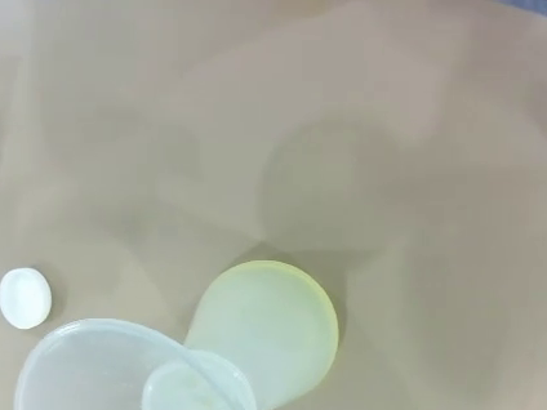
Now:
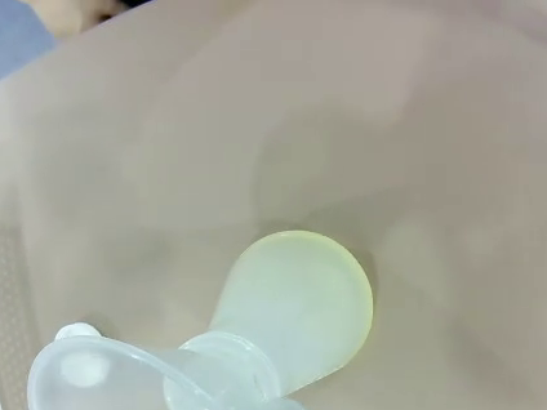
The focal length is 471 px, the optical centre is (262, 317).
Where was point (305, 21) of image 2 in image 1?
[354, 52]
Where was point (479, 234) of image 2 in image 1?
[440, 318]
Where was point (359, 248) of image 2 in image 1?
[325, 293]
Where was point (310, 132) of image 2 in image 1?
[318, 166]
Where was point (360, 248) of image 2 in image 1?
[327, 293]
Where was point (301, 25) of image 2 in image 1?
[349, 54]
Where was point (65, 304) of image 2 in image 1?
[23, 245]
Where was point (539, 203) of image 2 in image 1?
[505, 309]
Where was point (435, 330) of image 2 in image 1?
[369, 389]
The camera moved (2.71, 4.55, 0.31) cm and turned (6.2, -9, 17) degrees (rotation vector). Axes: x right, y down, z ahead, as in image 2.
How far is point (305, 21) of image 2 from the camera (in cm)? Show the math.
Same point in image 1: (354, 52)
Lens distortion: too large to triangulate
Estimated depth ≈ 30.3 cm
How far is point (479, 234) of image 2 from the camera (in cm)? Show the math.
Same point in image 1: (440, 318)
Lens distortion: too large to triangulate
Estimated depth ≈ 29.2 cm
